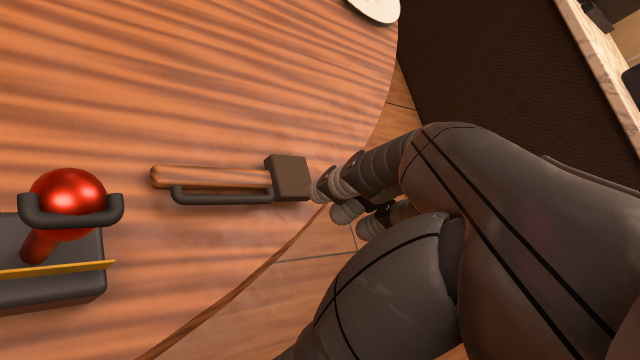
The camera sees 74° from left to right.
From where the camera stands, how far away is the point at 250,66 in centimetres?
52.4

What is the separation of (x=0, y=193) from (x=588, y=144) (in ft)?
6.818

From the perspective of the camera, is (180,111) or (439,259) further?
(180,111)

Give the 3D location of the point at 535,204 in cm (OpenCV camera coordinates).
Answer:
(3.3, 0.4, 6.5)

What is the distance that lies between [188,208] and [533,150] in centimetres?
197.3

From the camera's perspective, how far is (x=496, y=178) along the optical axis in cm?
7.7

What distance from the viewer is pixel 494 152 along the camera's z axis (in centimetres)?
8.7

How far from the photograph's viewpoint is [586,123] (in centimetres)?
184.3

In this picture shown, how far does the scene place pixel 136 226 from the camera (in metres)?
0.351

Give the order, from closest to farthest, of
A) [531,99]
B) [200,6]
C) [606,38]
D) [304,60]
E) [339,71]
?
[200,6], [304,60], [339,71], [531,99], [606,38]

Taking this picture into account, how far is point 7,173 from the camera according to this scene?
12.01 inches

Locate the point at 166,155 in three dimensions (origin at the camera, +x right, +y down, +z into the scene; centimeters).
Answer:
(-14.4, -2.3, 39.6)

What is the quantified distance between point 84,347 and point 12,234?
0.092m

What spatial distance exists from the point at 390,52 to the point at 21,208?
0.718 m

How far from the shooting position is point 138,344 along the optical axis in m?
0.316

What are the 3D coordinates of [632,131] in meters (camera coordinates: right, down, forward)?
(1.242, -0.193, 1.682)

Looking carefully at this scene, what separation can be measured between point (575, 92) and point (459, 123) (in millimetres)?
2111

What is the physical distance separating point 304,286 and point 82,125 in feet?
3.749

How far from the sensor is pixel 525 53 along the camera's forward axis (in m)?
2.037

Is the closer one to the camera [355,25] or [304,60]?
[304,60]

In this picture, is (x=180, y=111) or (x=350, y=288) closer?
(x=350, y=288)

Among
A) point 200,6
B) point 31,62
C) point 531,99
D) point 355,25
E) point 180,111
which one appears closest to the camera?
point 31,62

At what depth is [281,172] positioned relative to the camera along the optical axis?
45.1 centimetres
